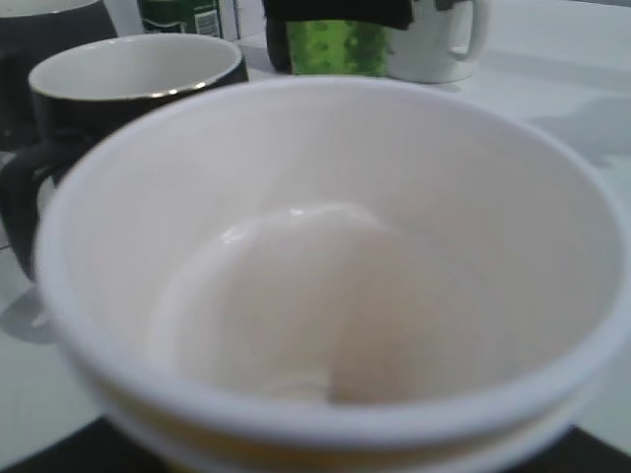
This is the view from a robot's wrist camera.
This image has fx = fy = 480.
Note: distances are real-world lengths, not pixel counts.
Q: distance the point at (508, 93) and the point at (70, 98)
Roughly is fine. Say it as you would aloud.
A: three hundred thirty-four millimetres
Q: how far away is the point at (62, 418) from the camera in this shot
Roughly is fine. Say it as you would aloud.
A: one hundred fifty-four millimetres
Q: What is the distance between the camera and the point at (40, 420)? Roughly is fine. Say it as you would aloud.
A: one hundred fifty-four millimetres
